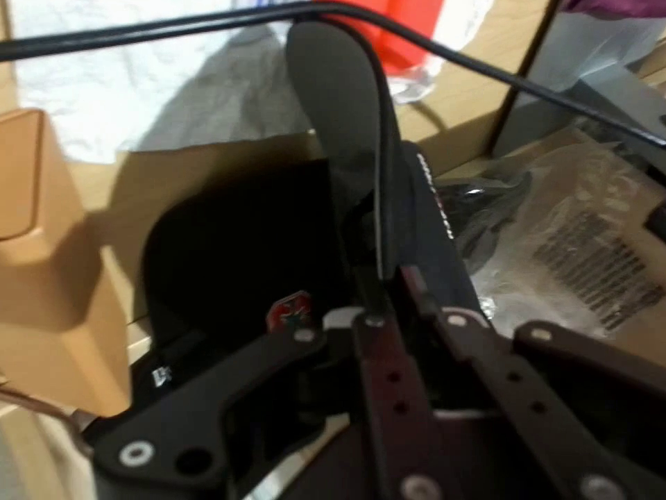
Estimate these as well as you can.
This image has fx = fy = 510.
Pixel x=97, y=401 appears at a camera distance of 25.4 centimeters.
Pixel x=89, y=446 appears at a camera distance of 36.7 centimeters.
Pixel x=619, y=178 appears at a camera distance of 53.5 centimeters.
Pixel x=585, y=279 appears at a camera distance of 60.7 centimeters.
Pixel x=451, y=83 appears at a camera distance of 38.2 centimeters.
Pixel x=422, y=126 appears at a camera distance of 39.8 centimeters.
